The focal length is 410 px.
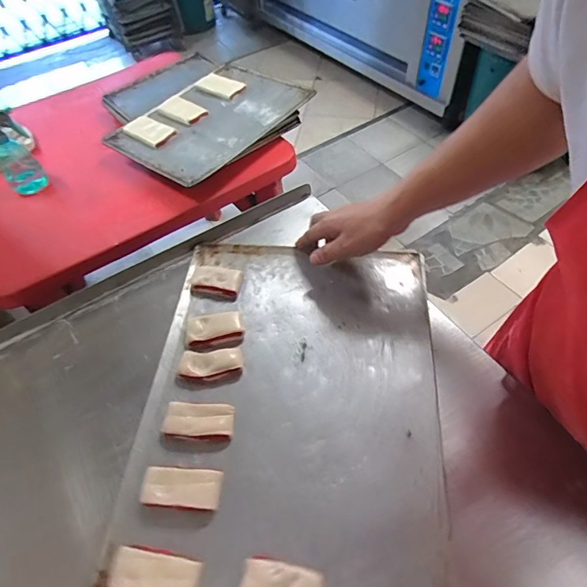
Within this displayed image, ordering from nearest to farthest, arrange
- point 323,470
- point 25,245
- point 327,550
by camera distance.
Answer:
point 327,550, point 323,470, point 25,245

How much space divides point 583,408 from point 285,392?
0.29m

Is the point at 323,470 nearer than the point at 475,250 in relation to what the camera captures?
Yes

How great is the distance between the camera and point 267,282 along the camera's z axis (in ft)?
1.92

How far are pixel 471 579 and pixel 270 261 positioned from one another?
42.8 centimetres

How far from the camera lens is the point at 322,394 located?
18.70 inches

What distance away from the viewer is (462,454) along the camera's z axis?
432 millimetres

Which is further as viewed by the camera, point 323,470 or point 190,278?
point 190,278

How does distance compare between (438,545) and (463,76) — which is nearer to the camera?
(438,545)

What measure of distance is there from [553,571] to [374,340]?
0.27 m

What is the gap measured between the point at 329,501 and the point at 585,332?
27.3cm

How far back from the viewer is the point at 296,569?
0.37m

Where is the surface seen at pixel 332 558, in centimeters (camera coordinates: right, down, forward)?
(3.6, 24.2, 37.8)

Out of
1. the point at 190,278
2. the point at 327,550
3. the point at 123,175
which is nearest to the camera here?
the point at 327,550

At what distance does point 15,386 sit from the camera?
0.51 m

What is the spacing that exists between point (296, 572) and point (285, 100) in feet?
3.41

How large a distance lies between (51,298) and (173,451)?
623mm

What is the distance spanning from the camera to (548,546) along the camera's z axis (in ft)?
1.27

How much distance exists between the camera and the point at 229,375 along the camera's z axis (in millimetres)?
496

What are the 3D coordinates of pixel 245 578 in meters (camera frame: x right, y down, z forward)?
(-0.043, 0.253, 0.367)

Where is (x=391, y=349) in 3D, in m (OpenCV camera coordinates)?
(0.118, 0.068, 0.500)

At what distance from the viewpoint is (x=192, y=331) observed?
1.711 feet

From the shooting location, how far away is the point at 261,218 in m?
0.66
